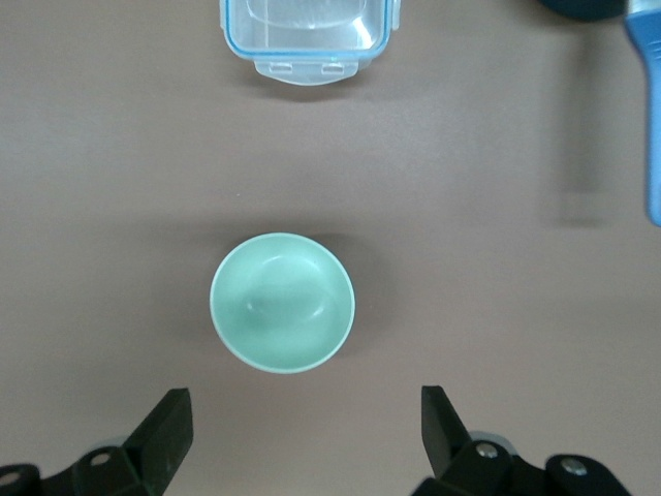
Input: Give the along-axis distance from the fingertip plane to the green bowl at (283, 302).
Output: About 25.6 centimetres.
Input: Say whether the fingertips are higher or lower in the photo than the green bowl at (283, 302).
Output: Lower.
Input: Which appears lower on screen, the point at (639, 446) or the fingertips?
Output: The point at (639, 446).
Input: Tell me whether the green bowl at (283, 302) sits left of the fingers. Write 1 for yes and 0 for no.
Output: 1
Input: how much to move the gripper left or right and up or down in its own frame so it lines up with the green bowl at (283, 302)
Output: 3.9 centimetres to the left, then 2.5 centimetres down.
